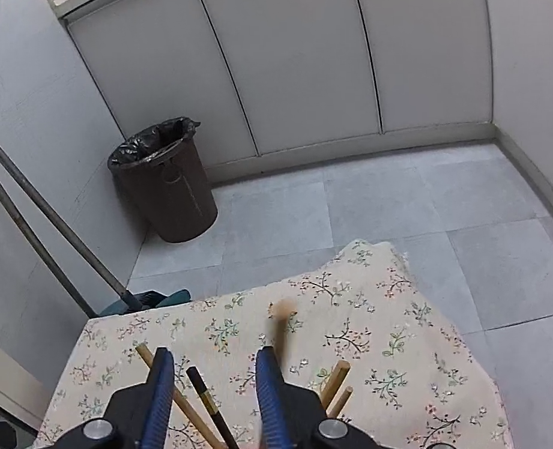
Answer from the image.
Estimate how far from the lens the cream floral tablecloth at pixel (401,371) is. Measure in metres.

0.370 metres

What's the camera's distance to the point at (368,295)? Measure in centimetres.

45.2 centimetres

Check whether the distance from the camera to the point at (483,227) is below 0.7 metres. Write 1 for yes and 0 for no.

0

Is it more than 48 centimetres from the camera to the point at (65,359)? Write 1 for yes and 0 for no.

1

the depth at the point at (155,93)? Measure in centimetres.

103.0 centimetres

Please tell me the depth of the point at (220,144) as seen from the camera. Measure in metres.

1.158 metres

